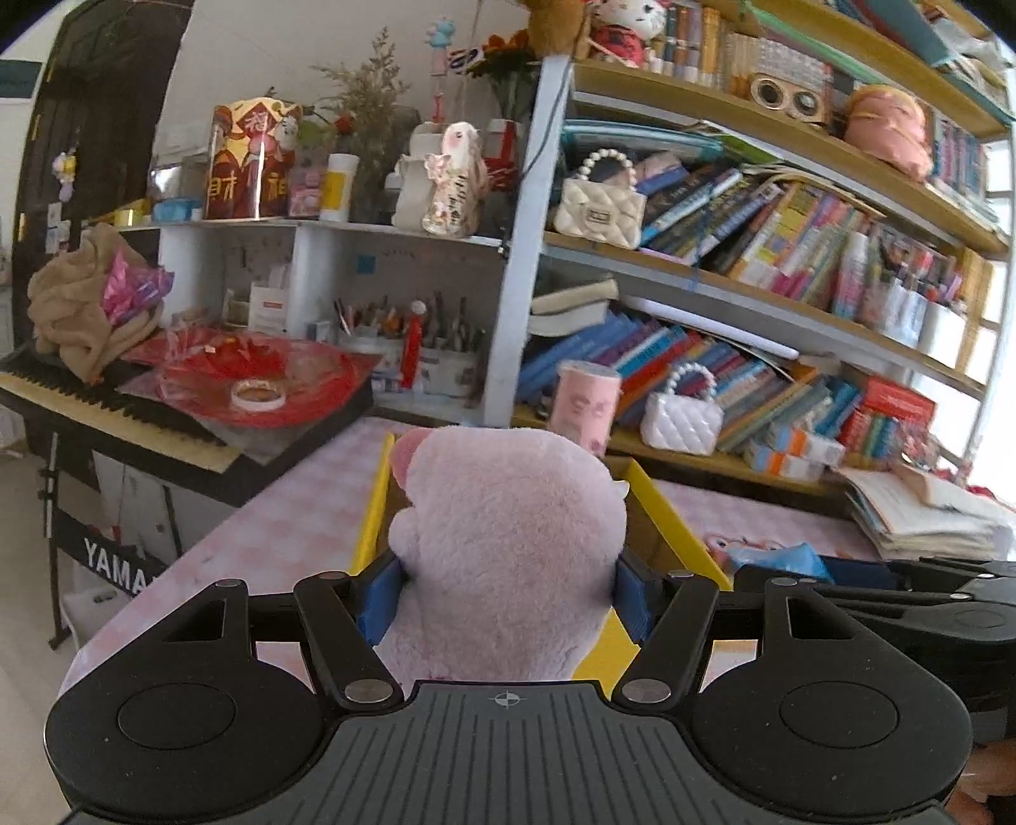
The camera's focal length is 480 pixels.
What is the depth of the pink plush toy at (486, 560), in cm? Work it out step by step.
Real size ≈ 6.2 cm
Endpoints: (394, 552), (614, 572)
Size in the image = √((614 − 394)² + (572 − 552)²) = 221 px
Depth = focal length × real size / size in the image = 480 × 6.2 / 221 = 13.5 cm
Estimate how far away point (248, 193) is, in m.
0.694
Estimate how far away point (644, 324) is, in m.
0.745
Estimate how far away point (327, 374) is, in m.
0.690
